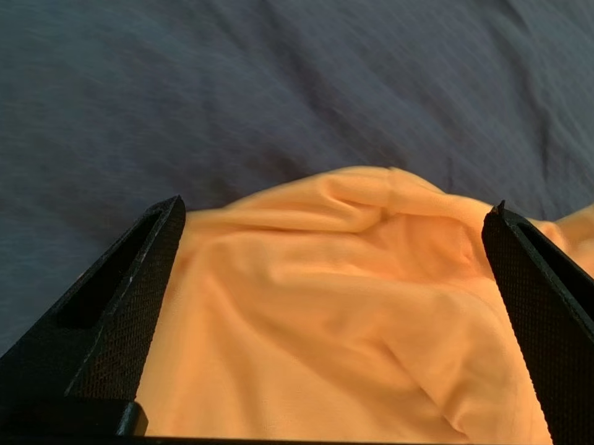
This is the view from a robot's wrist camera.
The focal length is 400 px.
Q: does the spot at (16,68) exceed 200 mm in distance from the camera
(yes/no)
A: no
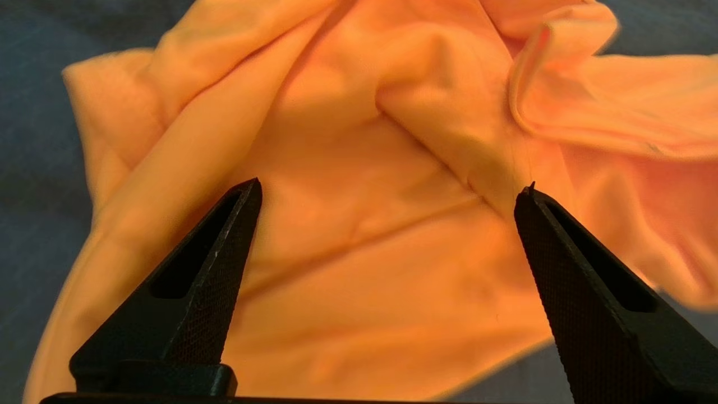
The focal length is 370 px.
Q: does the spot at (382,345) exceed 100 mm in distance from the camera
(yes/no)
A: yes
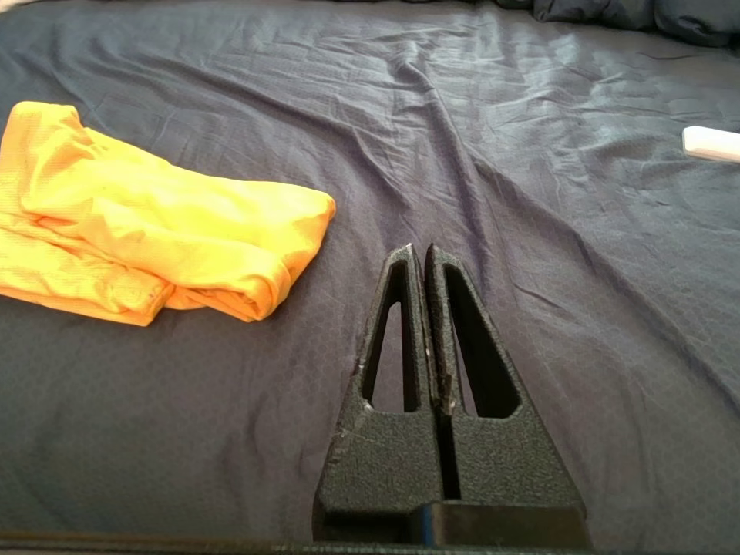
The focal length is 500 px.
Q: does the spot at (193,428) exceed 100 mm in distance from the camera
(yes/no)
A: yes
